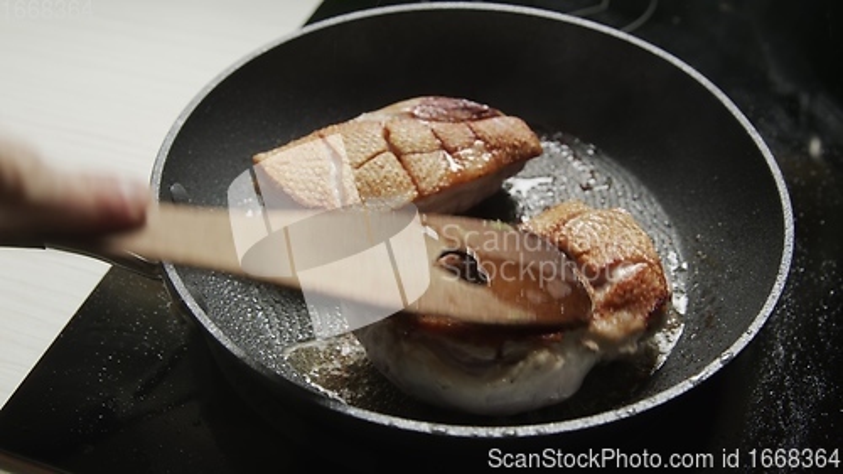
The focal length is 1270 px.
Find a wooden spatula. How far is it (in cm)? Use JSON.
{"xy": [447, 290], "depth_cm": 52.6}
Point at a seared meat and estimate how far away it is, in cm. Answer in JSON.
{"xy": [533, 351], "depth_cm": 53.3}
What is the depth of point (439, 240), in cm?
55.2
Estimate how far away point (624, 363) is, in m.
0.573
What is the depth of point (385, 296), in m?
0.526
